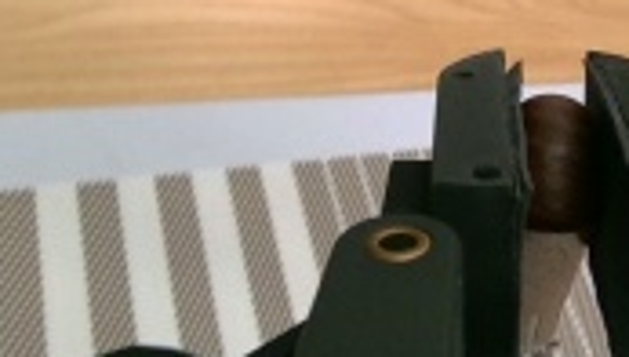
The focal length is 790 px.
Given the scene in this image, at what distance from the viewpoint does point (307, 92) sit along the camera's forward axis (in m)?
0.33

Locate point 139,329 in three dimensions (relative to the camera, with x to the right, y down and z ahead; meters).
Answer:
(-0.048, 0.042, 0.247)

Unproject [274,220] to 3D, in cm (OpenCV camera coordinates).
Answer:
(-1.2, 1.3, 27.3)

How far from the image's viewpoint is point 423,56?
1.154ft

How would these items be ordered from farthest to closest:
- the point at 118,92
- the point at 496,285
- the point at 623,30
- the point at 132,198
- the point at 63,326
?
the point at 623,30 → the point at 118,92 → the point at 132,198 → the point at 63,326 → the point at 496,285

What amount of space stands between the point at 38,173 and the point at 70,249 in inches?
1.07

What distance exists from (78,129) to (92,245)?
0.133 ft

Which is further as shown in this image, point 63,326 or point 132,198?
point 132,198

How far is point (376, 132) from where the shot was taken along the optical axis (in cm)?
29.8

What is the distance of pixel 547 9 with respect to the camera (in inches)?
15.29

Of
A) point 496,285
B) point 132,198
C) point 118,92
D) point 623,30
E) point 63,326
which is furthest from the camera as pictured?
point 623,30

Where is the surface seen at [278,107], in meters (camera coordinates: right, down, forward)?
(-0.012, -0.026, 0.294)

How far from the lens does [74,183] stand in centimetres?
26.3

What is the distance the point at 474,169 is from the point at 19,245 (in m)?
0.20

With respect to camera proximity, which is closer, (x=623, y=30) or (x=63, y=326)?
(x=63, y=326)

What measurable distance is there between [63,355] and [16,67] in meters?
0.11

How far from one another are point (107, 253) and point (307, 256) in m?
0.06

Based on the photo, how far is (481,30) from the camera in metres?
0.37

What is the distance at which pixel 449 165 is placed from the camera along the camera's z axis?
80mm

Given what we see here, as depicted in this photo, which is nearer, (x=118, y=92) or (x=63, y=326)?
(x=63, y=326)

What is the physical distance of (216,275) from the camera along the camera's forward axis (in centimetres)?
26.0

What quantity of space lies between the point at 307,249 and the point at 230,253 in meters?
0.02

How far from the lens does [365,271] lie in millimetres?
70
